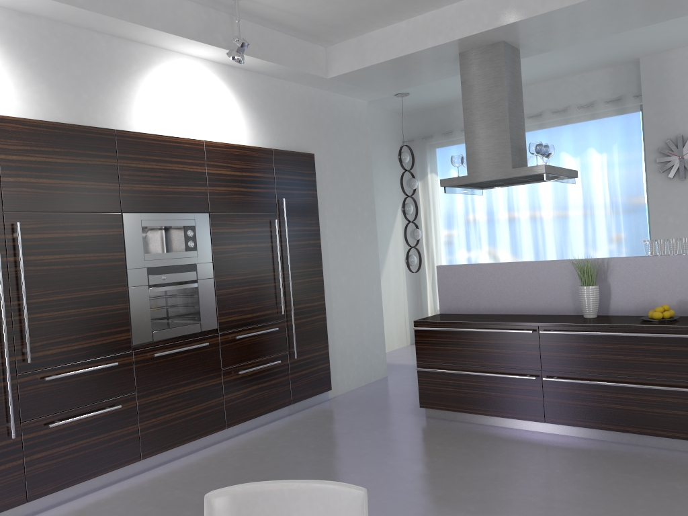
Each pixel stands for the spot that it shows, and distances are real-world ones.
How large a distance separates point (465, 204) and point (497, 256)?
0.87 metres

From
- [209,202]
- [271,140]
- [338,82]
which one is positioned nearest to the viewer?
[209,202]

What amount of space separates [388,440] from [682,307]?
2.40 m

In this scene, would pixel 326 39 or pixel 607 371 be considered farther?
pixel 326 39

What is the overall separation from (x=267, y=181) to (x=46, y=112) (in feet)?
6.56

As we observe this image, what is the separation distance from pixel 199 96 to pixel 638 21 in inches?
144

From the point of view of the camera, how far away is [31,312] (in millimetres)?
3756

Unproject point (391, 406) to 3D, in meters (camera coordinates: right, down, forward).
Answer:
(0.45, 1.40, 5.65)

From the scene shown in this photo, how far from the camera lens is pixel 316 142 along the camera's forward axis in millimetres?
6132

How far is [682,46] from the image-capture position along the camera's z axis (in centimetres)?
666

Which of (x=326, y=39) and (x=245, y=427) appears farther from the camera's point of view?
(x=326, y=39)

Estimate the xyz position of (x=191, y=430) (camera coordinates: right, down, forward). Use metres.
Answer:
(-1.20, 1.35, 4.67)

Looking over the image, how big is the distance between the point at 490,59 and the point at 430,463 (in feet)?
11.1

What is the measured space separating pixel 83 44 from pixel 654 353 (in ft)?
14.7

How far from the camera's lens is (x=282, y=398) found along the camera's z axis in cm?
548

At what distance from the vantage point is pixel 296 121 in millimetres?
5912

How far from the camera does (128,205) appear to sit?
433cm

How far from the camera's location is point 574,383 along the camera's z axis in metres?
4.37

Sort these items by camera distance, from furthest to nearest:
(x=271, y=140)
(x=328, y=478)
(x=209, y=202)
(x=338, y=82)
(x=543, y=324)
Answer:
(x=338, y=82)
(x=271, y=140)
(x=209, y=202)
(x=543, y=324)
(x=328, y=478)

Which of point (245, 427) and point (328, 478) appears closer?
point (328, 478)

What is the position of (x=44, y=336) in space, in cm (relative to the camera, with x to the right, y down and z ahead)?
(-191, 50, 381)

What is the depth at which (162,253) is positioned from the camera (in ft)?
14.9

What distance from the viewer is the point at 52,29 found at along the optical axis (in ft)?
13.2
